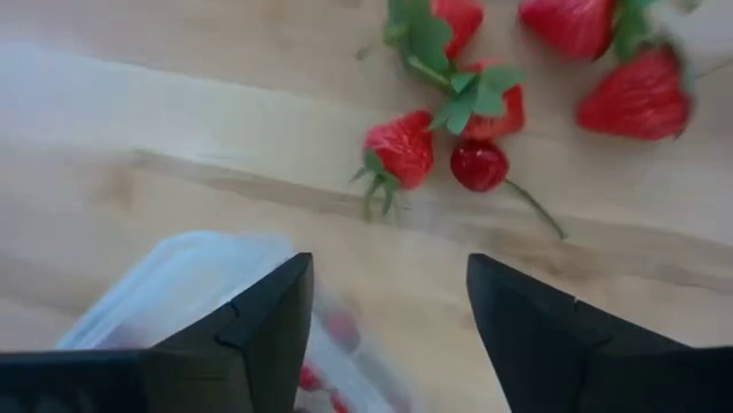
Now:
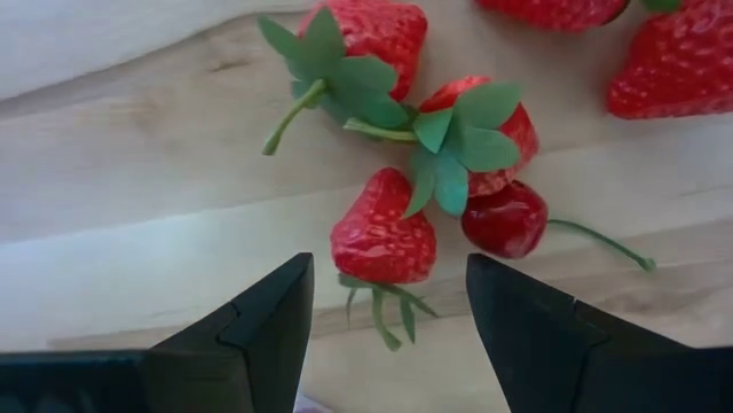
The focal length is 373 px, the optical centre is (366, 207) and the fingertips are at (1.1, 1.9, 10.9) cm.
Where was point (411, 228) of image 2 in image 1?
[422, 149]
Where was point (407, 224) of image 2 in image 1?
[421, 142]
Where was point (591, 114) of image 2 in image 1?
[565, 121]
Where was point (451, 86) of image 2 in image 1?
[483, 60]
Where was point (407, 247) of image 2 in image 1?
[414, 157]
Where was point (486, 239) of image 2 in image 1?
[462, 170]
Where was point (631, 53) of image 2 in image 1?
[599, 86]
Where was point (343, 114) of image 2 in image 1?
[410, 55]
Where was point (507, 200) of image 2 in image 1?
[486, 148]
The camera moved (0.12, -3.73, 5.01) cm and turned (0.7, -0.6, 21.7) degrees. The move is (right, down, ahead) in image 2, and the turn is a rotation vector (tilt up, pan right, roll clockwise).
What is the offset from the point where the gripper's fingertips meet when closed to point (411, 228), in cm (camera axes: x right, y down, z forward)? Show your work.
Match in image 1: (422, 149)
Lens distortion: small
Corrected for the turn = (422, 149) rotated by (-0.7, 0.6, -21.7) degrees = (401, 136)
Parallax in y = 136 - 228 = -92 px
Pixels from centre = 136 - 207 = -71 px
Depth = (focal length * move down - pixels from centre * move ahead) / parallax = (373 * (-3.73) - (-71) * 5.01) / (-92) = (-1391.29 - (-355.71)) / (-92) = -1035.58 / (-92) = 11.3 cm
Right of the camera = (x - centre x) * depth / focal length = (411 - 366) * 11.3 / 373 = 1.4 cm
Down from the camera = (y - centre y) * depth / focal length = (228 - 207) * 11.3 / 373 = 0.6 cm
From the fingertips = (right, down, depth) - fingertips = (1.4, 0.6, 11.3) - (1.1, 1.9, 10.9) = (0.3, -1.3, 0.4) cm
If I closed now, would that point be between the fingertips? maybe
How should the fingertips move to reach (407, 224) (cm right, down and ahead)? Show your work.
Match in image 1: (421, 142)
Lens distortion: small
Corrected for the turn = (421, 142) rotated by (-0.7, 0.6, -21.7) degrees = (398, 130)
Parallax in y = 130 - 224 = -94 px
Pixels from centre = 130 - 207 = -77 px
Depth = (focal length * move down - pixels from centre * move ahead) / parallax = (373 * (-3.73) - (-77) * 5.01) / (-94) = (-1391.29 - (-385.77)) / (-94) = -1005.52 / (-94) = 10.7 cm
Right of the camera = (x - centre x) * depth / focal length = (407 - 366) * 10.7 / 373 = 1.2 cm
Down from the camera = (y - centre y) * depth / focal length = (224 - 207) * 10.7 / 373 = 0.5 cm
From the fingertips = (right, down, depth) - fingertips = (1.2, 0.5, 10.7) - (1.1, 1.9, 10.9) = (0.1, -1.4, -0.2) cm
If I closed now, would that point be between the fingertips? maybe
